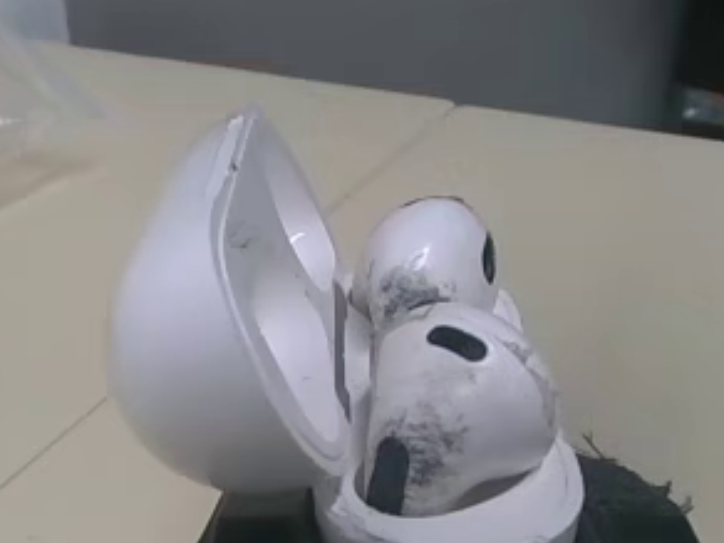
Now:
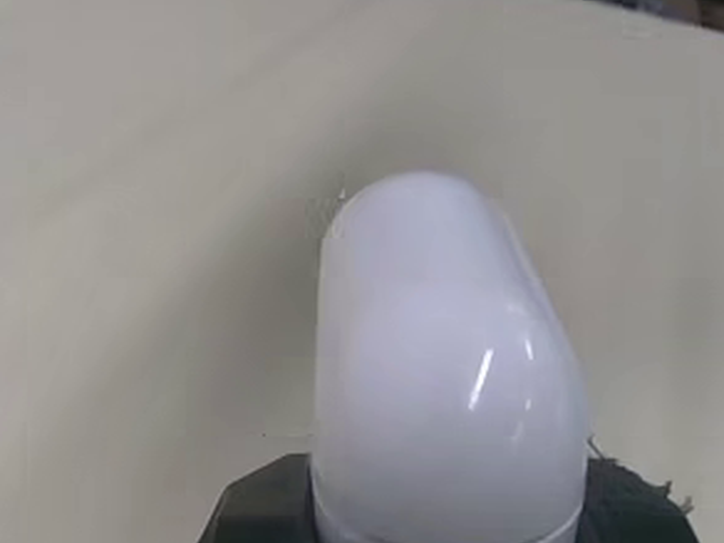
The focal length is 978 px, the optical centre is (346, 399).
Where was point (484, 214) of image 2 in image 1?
moved
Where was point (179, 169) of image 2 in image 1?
hidden
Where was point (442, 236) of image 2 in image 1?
moved
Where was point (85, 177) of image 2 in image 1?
hidden
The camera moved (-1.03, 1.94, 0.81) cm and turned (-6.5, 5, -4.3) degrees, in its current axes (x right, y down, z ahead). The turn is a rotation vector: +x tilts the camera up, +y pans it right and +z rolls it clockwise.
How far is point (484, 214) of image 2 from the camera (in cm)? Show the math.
Match in image 1: it moved, so can't triangulate
Depth by eye ≈ 8.8 cm
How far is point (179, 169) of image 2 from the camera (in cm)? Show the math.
Match in image 1: hidden, so can't triangulate
Depth by eye ≈ 37.1 cm
